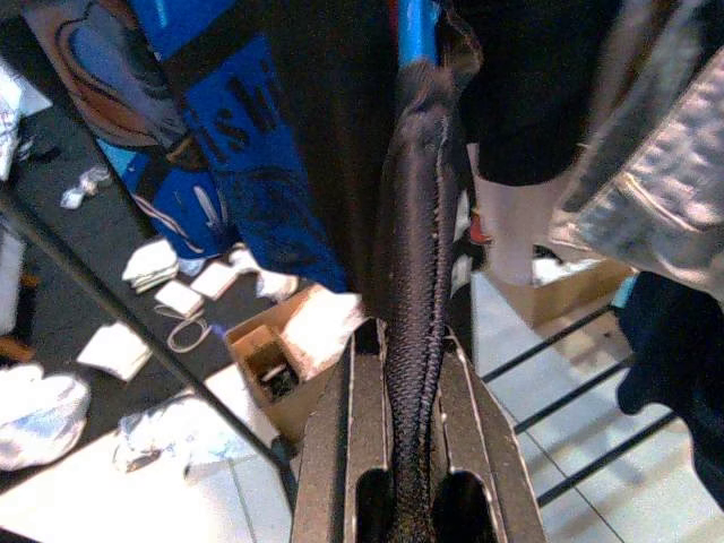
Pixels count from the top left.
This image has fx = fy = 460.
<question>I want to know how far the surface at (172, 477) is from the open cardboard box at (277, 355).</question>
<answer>354 millimetres</answer>
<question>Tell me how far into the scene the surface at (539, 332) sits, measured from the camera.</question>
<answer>1037 millimetres</answer>
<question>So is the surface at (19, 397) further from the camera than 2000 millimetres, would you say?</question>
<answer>Nope</answer>
